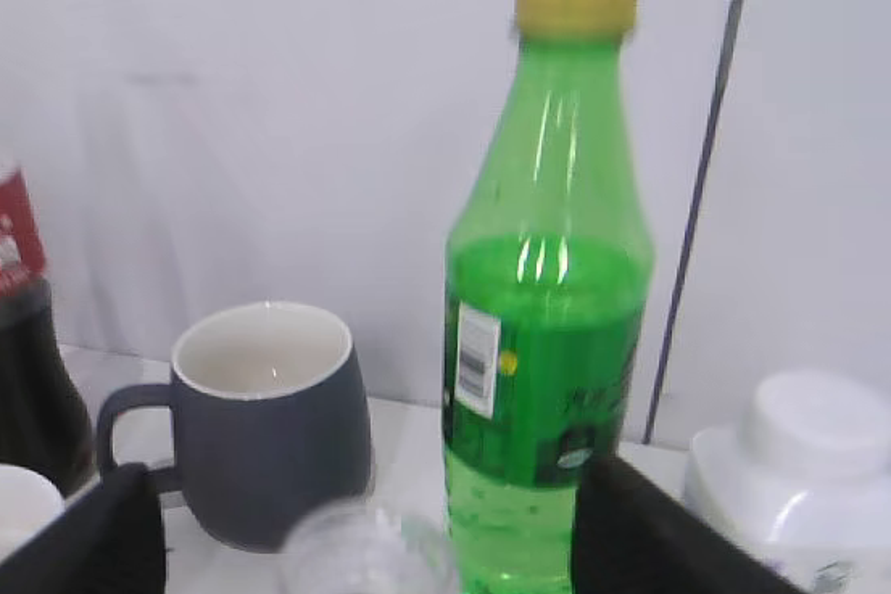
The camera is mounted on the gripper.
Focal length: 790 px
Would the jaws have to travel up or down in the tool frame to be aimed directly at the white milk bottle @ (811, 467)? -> down
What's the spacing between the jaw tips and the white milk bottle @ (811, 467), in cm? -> 16.3
